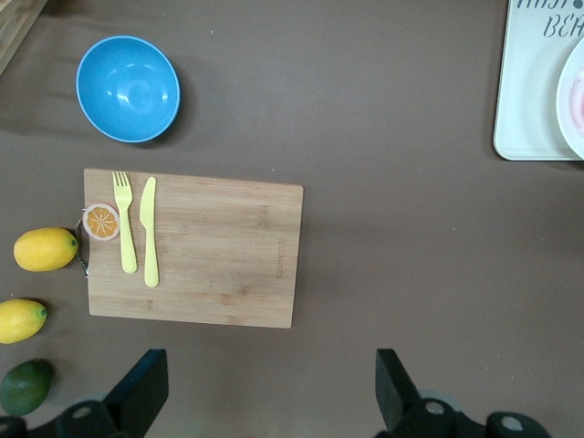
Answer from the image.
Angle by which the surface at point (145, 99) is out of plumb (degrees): 89
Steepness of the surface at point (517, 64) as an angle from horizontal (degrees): 1
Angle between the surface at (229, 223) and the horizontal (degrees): 0
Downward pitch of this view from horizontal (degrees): 79
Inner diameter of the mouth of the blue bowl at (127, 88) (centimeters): 12.3
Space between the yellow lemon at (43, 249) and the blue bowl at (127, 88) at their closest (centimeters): 16.0
